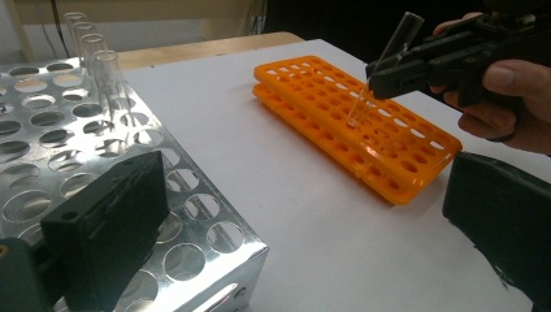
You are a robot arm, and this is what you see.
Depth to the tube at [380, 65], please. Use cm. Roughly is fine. 23 centimetres
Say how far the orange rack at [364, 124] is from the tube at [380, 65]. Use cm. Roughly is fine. 9 centimetres
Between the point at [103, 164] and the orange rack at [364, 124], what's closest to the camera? the point at [103, 164]
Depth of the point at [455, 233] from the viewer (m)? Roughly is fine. 0.28 metres
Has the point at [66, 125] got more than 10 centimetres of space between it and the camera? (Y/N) Y
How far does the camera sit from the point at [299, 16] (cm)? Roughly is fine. 142 centimetres
